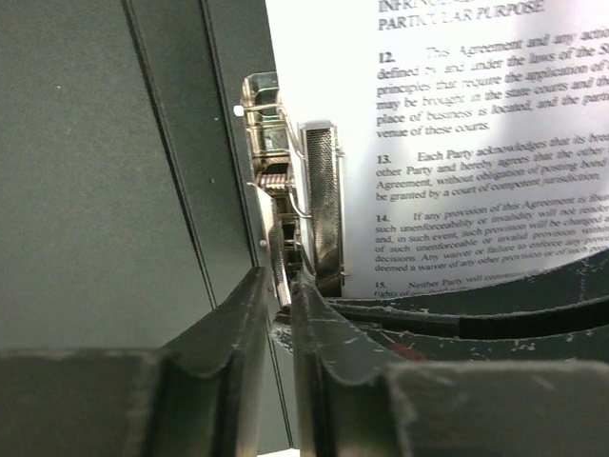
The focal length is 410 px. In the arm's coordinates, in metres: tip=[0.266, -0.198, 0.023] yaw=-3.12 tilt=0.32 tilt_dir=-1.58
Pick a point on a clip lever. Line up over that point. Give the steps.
Clip lever: at (273, 229)
Spot straight below the gripper: (275, 272)
Error right in the picture ~ -0.001 m
Error up in the picture ~ 0.018 m
Picture right, in the arm's axes = (cos(yaw), sin(yaw)) = (cos(-3.12), sin(-3.12)) = (-1.000, -0.022)
Picture up, in the arm's axes = (-sin(yaw), cos(yaw)) = (0.022, -1.000)
Move = error right * picture right + error up * picture up = -0.001 * (-1.000, -0.022) + 0.018 * (0.022, -1.000) = (0.001, -0.018) m
Goal = tip + move = (0.266, -0.198) + (0.001, -0.018) = (0.267, -0.216) m
Distance to move = sqrt(0.001**2 + (-0.018)**2) = 0.018 m
Lined up before the move (within 0.02 m)? 0.018 < 0.02, so yes
